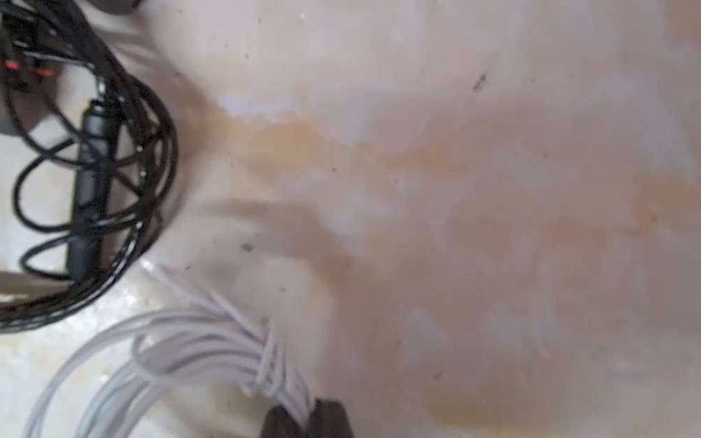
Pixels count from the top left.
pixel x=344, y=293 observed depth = 11.5 centimeters
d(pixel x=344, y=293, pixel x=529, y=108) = 5.8 centimeters
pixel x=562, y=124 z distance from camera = 11.2 centimeters
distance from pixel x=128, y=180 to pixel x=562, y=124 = 9.7 centimeters
